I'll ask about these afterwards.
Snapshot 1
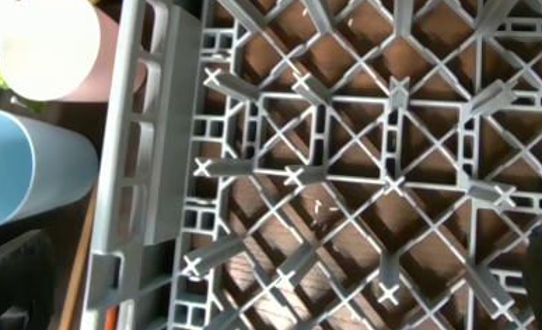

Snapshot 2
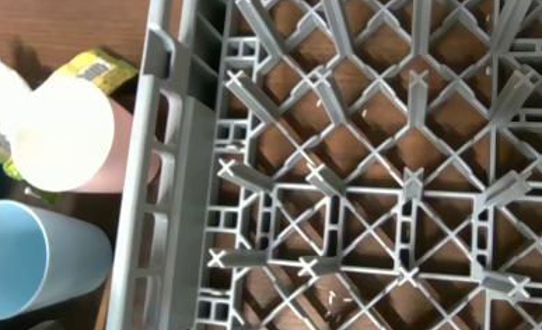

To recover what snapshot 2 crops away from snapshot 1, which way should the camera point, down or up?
down

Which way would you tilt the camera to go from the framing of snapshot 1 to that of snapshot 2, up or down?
up

